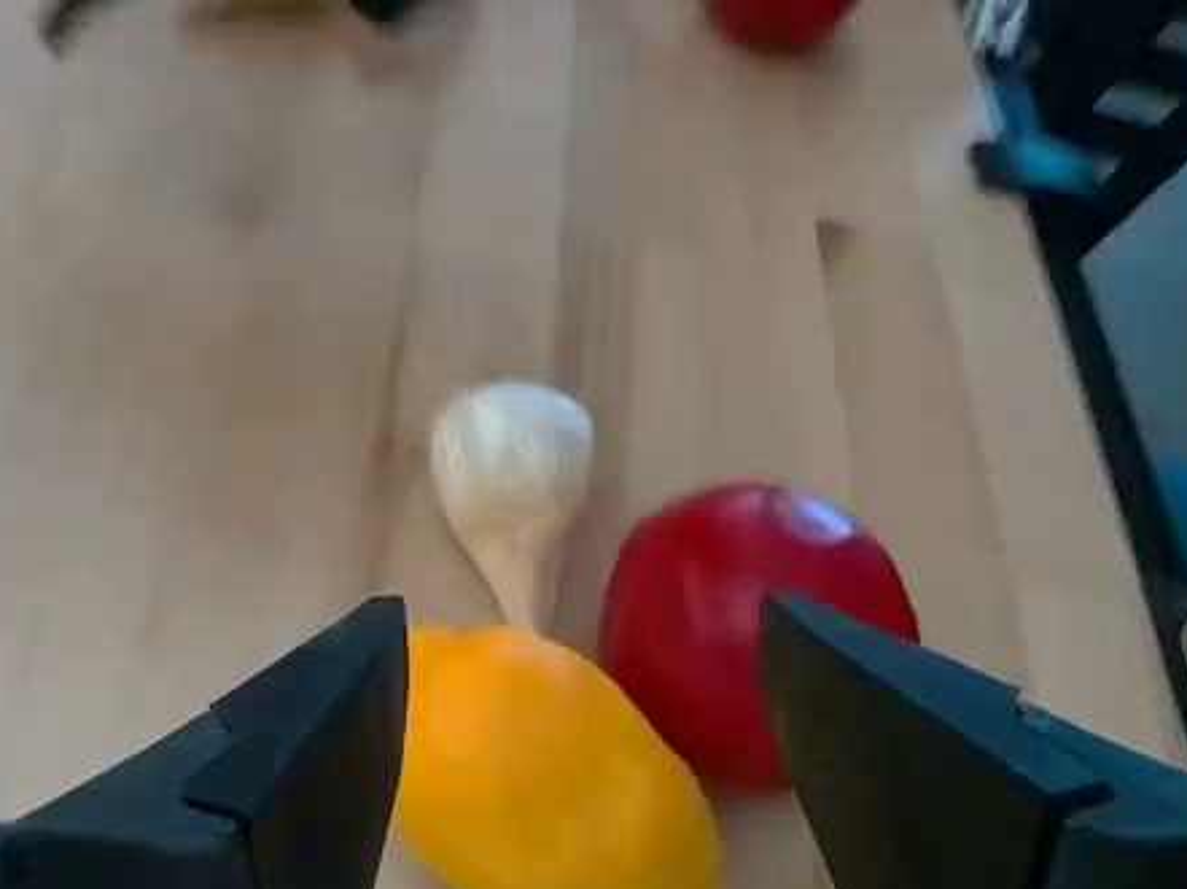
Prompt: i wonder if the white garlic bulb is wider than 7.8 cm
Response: no

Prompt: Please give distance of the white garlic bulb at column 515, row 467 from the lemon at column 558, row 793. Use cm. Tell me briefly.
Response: roughly 7.6 cm

